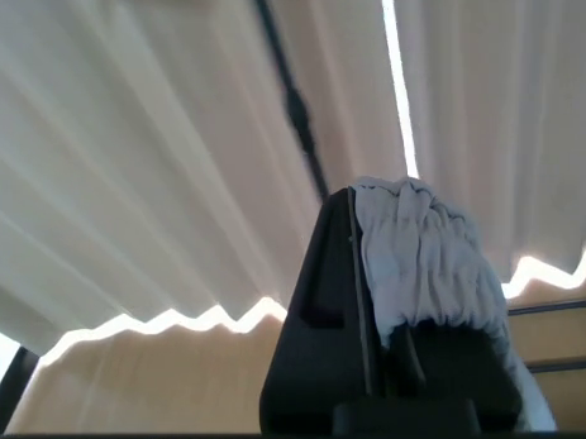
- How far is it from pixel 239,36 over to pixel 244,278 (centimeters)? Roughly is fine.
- 72 centimeters.
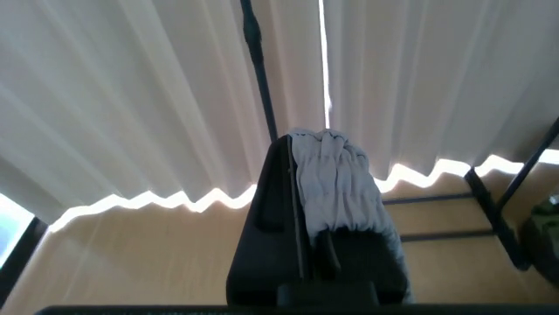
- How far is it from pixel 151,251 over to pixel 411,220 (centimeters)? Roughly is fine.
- 105 centimeters.
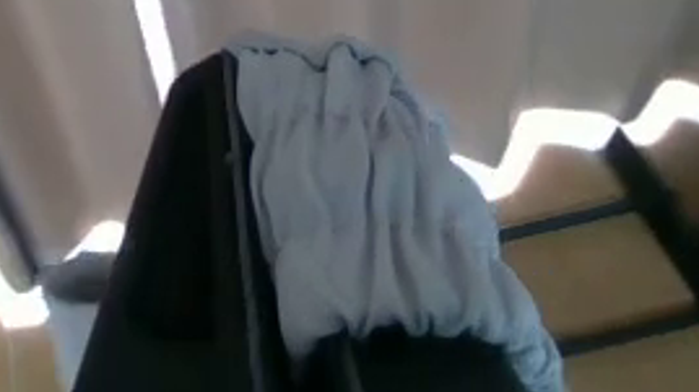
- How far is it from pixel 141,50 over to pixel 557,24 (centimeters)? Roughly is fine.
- 48 centimeters.
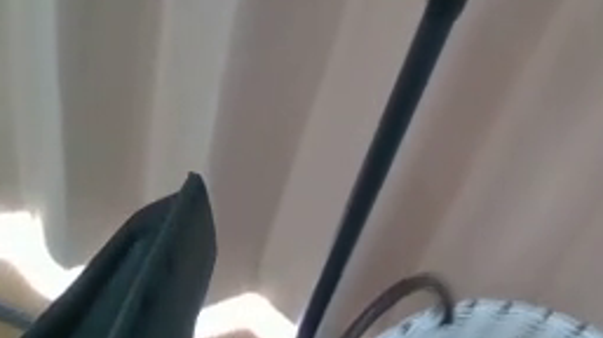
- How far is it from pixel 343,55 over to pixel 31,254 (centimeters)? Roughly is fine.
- 55 centimeters.
